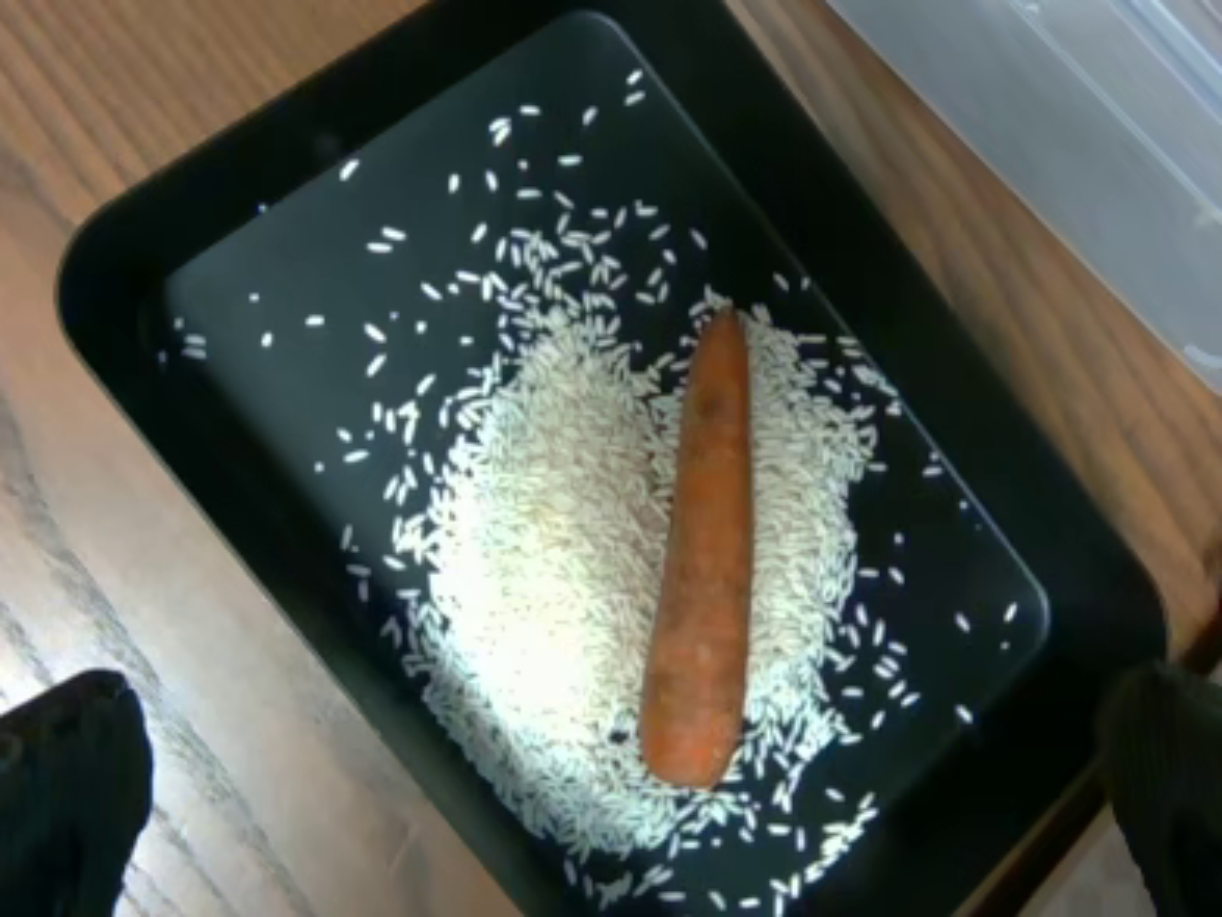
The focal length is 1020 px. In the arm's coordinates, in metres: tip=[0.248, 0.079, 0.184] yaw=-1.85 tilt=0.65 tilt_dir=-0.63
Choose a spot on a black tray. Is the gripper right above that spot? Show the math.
Black tray: at (593, 7)
Spot straight below the gripper: (438, 582)
Offset right in the picture ≈ 0.040 m
Offset up in the picture ≈ 0.171 m
Picture right, in the arm's axes = (cos(yaw), sin(yaw)) = (cos(-1.85), sin(-1.85)) = (-0.276, -0.961)
Picture up, in the arm's axes = (-sin(yaw), cos(yaw)) = (0.961, -0.276)
Move = offset right × picture right + offset up × picture up = 0.040 × (-0.276, -0.961) + 0.171 × (0.961, -0.276) = (0.153, -0.086) m
New position = tip + move = (0.248, 0.079) + (0.153, -0.086) = (0.401, -0.007) m
Length of the move = √(0.153² + (-0.086)²) = 0.176 m
Lined up (within 0.02 m)? 0.176 ≥ 0.02, so no
